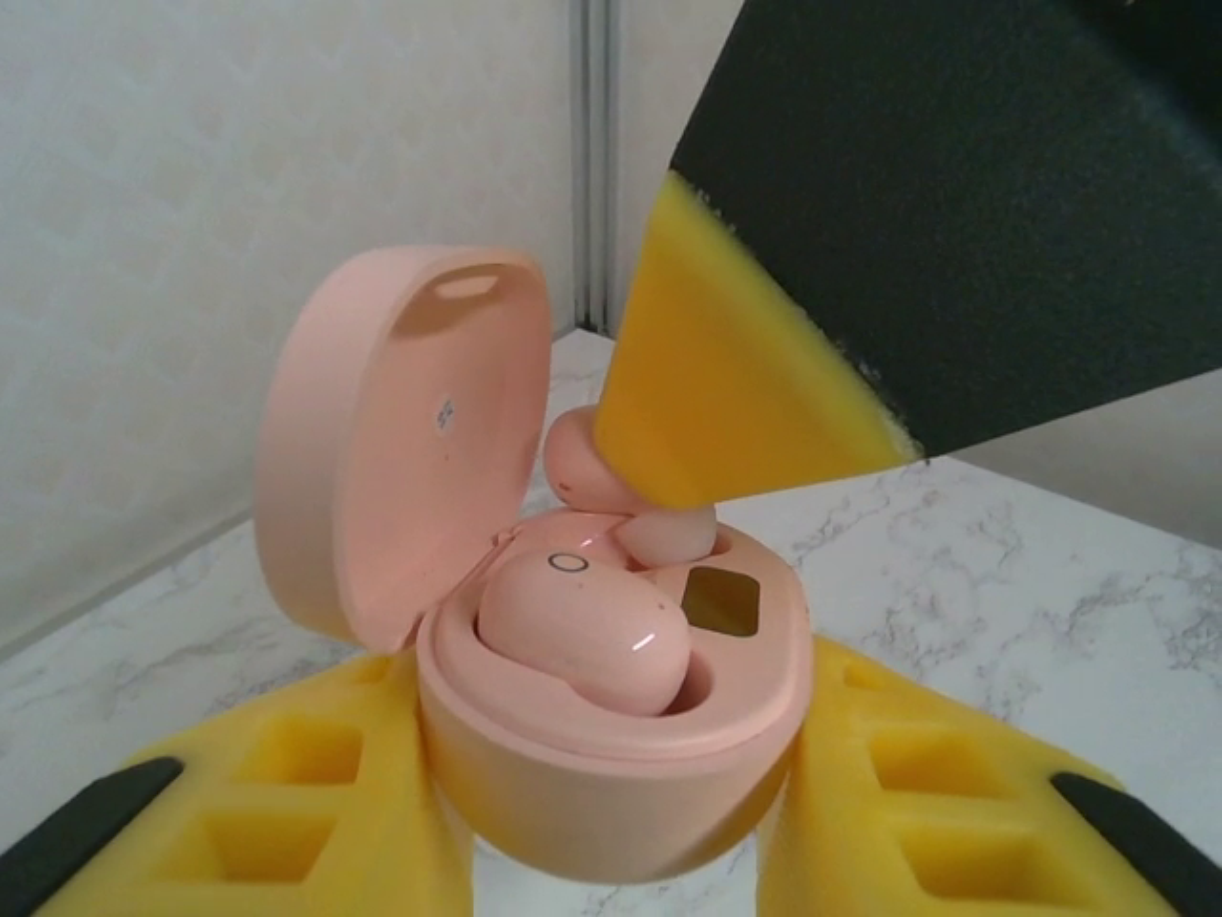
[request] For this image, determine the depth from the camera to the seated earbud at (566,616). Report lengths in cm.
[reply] 6.7 cm
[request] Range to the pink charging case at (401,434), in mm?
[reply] 79 mm
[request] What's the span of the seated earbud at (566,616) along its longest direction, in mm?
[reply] 21 mm
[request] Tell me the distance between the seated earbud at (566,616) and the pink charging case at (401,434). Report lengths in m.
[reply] 0.028 m
